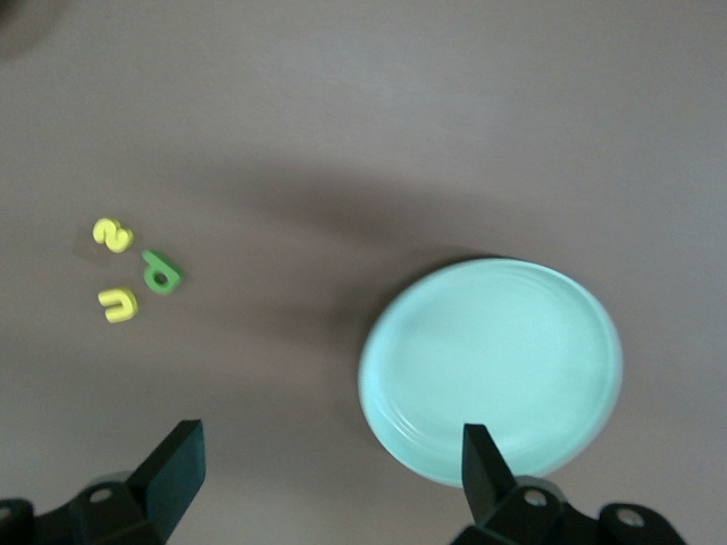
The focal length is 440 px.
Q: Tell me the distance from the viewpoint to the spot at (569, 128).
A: 31 centimetres
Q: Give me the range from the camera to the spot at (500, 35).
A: 29 centimetres
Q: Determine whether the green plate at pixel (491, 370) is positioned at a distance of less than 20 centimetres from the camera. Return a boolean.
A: false
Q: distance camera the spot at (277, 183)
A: 32 centimetres
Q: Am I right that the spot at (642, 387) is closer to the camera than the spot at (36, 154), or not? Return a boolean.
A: false
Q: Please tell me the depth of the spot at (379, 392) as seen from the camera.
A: 35 centimetres
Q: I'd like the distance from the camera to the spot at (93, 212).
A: 33 centimetres
